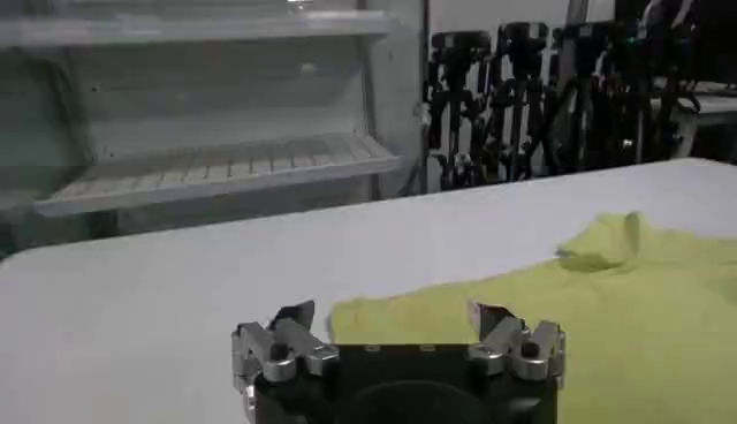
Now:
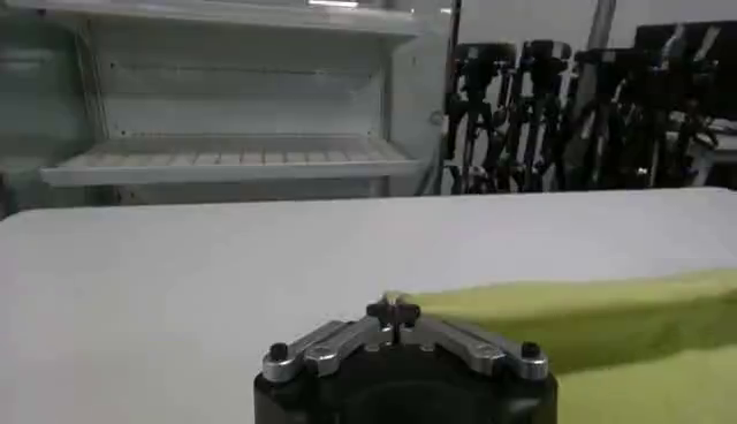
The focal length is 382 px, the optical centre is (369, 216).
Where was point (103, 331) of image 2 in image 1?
[100, 366]
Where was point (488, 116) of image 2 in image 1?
[470, 104]
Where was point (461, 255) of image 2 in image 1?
[439, 255]
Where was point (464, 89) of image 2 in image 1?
[444, 78]
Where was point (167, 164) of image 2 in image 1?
[157, 184]
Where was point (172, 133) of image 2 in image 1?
[160, 150]
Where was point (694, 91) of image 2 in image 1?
[675, 58]
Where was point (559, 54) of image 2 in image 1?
[536, 34]
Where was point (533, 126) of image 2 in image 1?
[517, 108]
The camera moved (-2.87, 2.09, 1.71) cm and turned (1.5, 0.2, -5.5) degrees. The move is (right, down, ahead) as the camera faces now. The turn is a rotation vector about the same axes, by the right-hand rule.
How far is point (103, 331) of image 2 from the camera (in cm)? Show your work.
Match in image 1: (100, 366)
Lens distortion: small
Without the rotation = (100, 366) rotated by (-1.5, -0.2, 5.5) degrees = (82, 351)
Disparity in x = 82 - 103 = -21 px
Pixels from centre = 82 - 369 = -287 px
Depth = (focal length * move right - pixels from centre * move ahead) / disparity = (382 * (-2.87) - (-287) * 1.71) / (-21) = (-1096.34 - (-490.77)) / (-21) = -605.57 / (-21) = 28.8 cm
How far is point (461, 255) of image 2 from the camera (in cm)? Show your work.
Match in image 1: (439, 255)
Lens distortion: small
Without the rotation = (439, 255) rotated by (-1.5, -0.2, 5.5) degrees = (433, 272)
Disparity in x = 433 - 461 = -28 px
Pixels from centre = 433 - 369 = 64 px
Depth = (focal length * move right - pixels from centre * move ahead) / disparity = (382 * (-2.87) - 64 * 1.71) / (-28) = (-1096.34 - 109.44) / (-28) = -1205.78 / (-28) = 43.1 cm
